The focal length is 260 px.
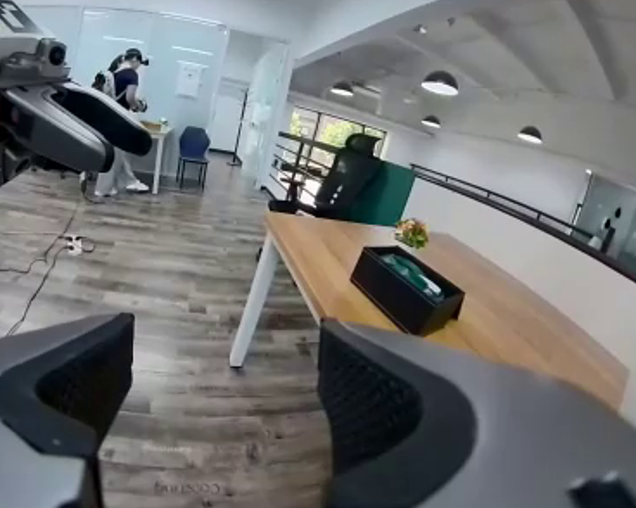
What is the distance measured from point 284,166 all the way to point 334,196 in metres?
2.10

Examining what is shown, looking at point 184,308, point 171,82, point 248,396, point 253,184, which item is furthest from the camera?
point 253,184

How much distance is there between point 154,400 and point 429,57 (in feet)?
22.16

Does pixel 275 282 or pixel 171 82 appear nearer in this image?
pixel 275 282

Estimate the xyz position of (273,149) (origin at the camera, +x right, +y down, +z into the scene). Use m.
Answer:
(-0.667, -1.707, 4.017)

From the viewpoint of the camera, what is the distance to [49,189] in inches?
67.46

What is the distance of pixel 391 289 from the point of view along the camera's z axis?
57.5cm

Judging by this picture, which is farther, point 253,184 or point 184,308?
point 253,184

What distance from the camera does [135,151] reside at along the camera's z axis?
176 millimetres

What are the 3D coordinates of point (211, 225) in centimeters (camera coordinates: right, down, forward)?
(-102.7, -25.6, 239.8)

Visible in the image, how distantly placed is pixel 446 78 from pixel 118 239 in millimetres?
4442

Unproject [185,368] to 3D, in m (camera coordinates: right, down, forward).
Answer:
(-0.553, 0.548, 1.067)

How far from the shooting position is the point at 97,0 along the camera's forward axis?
1.56 m

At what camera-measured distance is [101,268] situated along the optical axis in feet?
4.25

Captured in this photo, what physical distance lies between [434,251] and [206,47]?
3.84 meters

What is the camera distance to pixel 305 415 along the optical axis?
1117mm

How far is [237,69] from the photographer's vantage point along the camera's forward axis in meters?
3.94

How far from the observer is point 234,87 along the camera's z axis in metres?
4.30

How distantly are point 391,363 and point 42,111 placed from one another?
23.6 centimetres

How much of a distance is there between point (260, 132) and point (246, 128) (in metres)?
0.80

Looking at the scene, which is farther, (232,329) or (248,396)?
(232,329)

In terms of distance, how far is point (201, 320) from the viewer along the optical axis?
4.432 ft

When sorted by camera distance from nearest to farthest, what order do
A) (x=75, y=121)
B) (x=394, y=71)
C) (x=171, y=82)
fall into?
(x=75, y=121) → (x=171, y=82) → (x=394, y=71)
